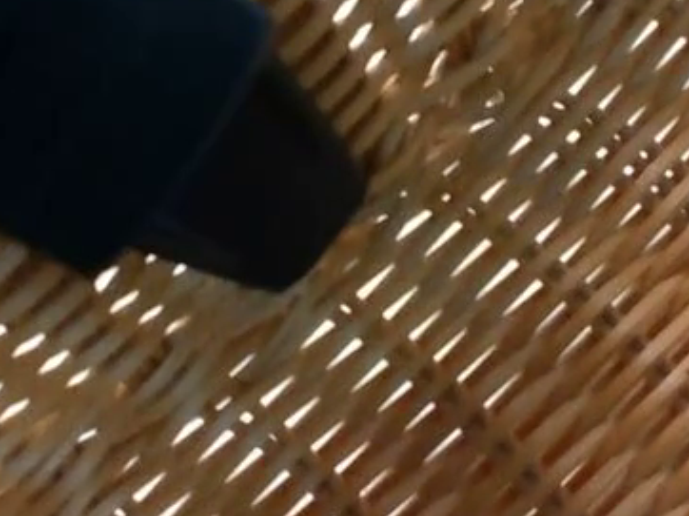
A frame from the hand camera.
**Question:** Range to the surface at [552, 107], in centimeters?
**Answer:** 19.8 cm

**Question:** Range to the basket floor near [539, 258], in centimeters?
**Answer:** 19.2 cm

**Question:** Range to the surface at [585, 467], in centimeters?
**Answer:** 18.3 cm

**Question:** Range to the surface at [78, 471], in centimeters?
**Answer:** 19.1 cm

